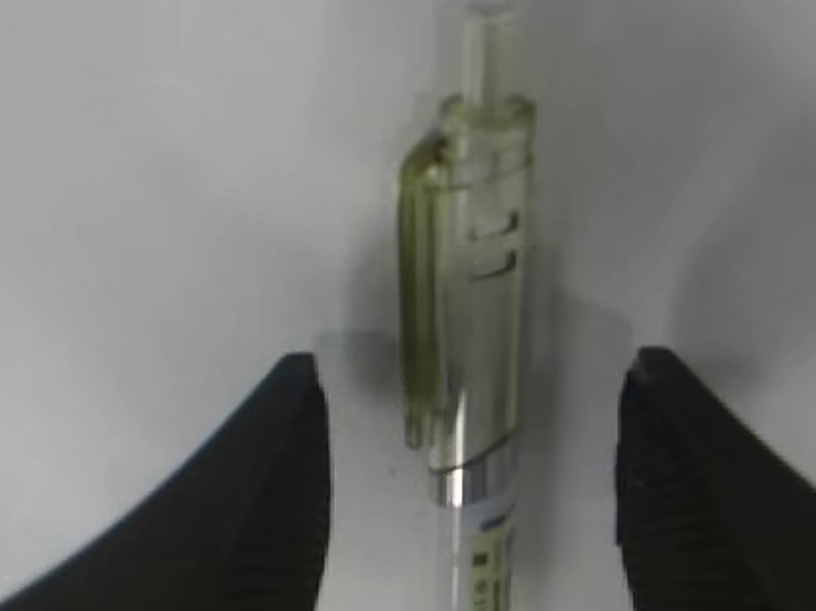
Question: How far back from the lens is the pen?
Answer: Approx. 4.5 inches

